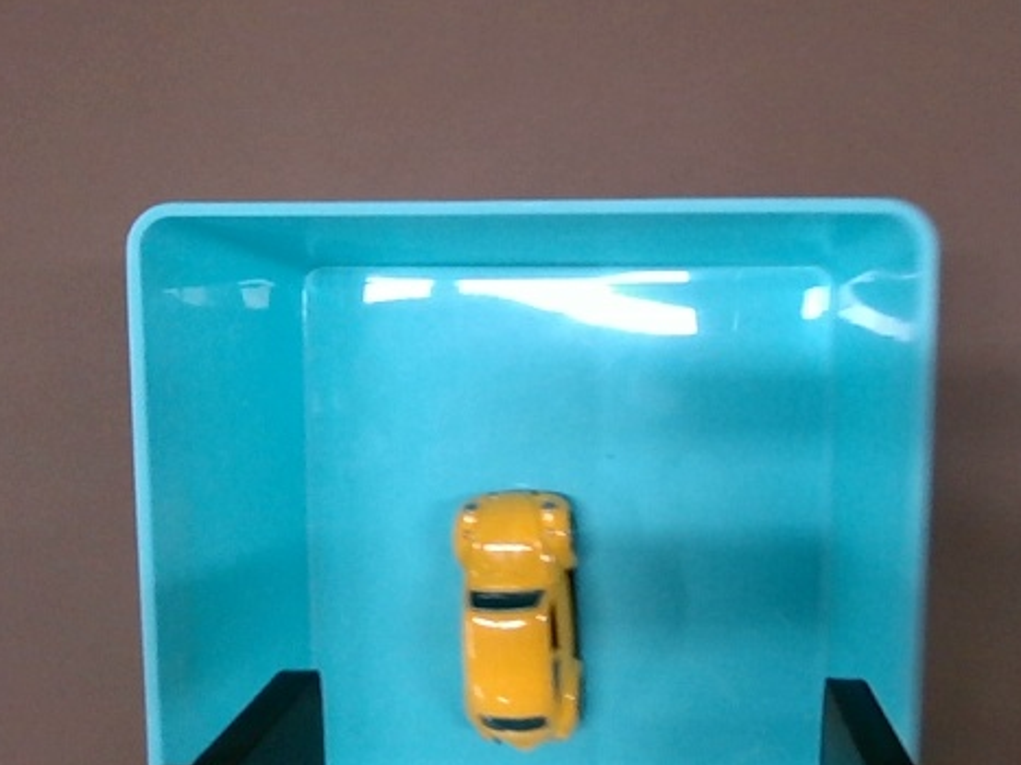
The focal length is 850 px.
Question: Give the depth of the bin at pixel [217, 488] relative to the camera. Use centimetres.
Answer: Around 31.2 centimetres

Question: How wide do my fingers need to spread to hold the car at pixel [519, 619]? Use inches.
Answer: Around 1.7 inches

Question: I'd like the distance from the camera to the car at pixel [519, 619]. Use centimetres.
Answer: Around 32.8 centimetres

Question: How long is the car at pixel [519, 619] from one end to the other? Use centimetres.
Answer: Around 10.2 centimetres

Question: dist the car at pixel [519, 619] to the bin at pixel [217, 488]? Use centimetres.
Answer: Around 12.2 centimetres

